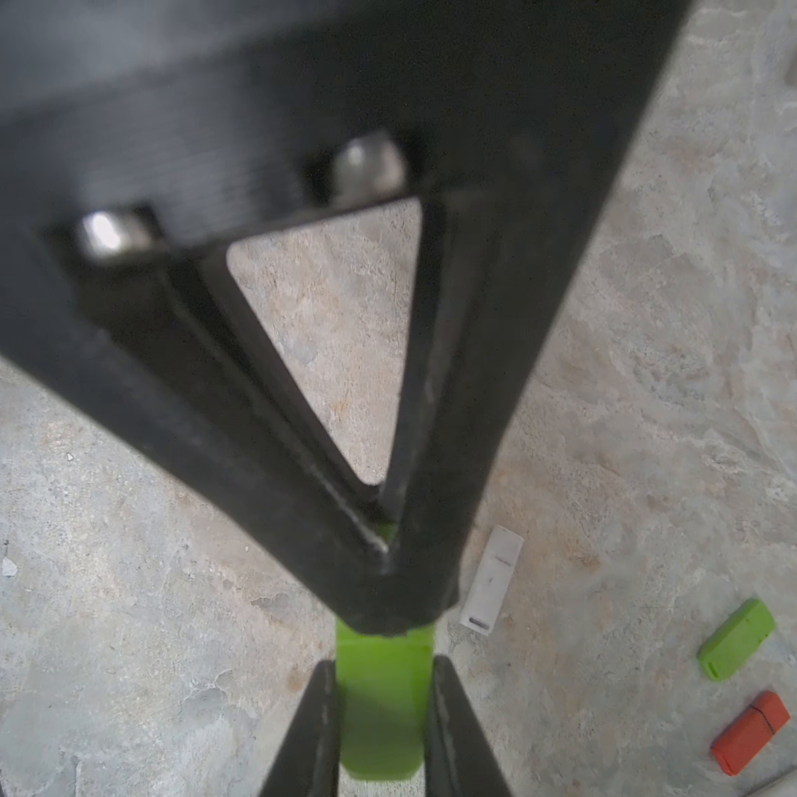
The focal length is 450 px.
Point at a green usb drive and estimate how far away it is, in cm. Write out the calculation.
Position in the image: (741, 635)
Edges: (704, 672), (768, 609)
Apparent span = sqrt((768 - 704)**2 + (672 - 609)**2) = 90 px
Actual span ~ 5.8 cm
Depth = focal length * actual span / apparent span = 450 * 5.8 / 90 = 29.0 cm
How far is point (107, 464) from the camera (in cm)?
23.1
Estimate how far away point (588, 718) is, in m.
0.261
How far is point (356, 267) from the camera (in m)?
0.272
